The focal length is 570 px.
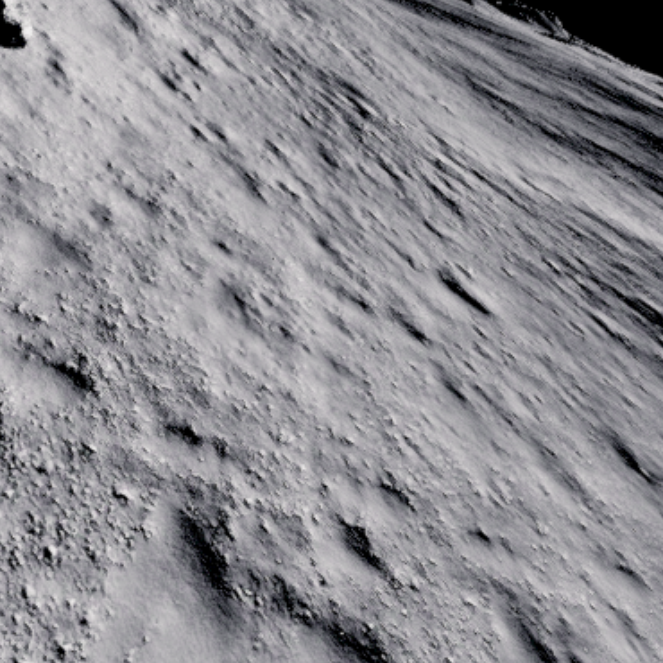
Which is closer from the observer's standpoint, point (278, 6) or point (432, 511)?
point (432, 511)

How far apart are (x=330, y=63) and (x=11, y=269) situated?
22642 mm

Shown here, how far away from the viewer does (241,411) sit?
7011 millimetres

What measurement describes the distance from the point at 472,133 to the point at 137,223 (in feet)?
80.6

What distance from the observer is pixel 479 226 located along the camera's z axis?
18204mm

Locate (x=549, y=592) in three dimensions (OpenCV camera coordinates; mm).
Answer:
(2748, 3324, 7642)

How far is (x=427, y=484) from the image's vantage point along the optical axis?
7.93 metres

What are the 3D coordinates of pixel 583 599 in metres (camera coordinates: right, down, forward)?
(3.27, 3.51, 7.89)

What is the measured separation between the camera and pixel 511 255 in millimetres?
17563

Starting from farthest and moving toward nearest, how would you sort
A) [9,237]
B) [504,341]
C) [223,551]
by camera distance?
[504,341] → [9,237] → [223,551]

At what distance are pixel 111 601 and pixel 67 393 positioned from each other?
2.16 m

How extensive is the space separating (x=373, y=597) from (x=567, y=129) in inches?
1728

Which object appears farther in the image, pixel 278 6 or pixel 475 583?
pixel 278 6

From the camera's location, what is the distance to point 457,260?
15.0m

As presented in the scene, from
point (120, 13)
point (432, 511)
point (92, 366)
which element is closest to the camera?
point (92, 366)

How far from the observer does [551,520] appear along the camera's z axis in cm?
881

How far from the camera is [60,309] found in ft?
21.4

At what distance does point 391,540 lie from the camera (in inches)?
270

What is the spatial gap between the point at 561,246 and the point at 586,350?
24.4 ft

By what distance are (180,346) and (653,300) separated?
61.9 feet

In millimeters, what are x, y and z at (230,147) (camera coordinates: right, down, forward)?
(-2312, -4143, 12677)

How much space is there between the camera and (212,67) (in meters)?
16.2
